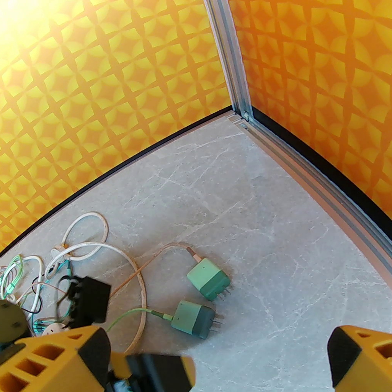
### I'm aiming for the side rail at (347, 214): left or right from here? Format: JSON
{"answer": "right"}

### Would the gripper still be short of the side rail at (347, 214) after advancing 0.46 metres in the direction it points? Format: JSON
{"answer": false}

